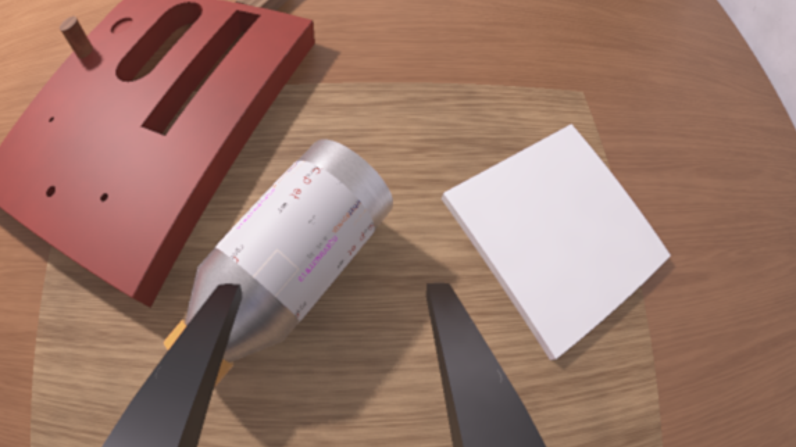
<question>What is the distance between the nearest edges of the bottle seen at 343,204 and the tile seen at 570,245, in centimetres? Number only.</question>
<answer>3.6</answer>
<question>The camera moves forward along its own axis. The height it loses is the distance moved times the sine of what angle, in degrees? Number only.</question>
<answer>66</answer>
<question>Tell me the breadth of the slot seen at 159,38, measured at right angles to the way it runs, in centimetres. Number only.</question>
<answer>3.4</answer>
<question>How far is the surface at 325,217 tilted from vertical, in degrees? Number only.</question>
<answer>64</answer>
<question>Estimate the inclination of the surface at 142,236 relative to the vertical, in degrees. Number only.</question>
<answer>90</answer>
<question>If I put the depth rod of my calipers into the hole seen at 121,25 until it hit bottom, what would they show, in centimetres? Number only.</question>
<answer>0.4</answer>
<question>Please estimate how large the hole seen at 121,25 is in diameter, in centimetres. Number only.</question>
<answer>1.9</answer>
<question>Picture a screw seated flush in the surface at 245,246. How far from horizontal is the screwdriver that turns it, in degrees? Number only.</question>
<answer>75</answer>
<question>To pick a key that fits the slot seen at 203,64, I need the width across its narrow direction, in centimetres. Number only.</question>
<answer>2.1</answer>
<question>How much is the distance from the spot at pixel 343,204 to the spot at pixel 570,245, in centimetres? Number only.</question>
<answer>12.9</answer>
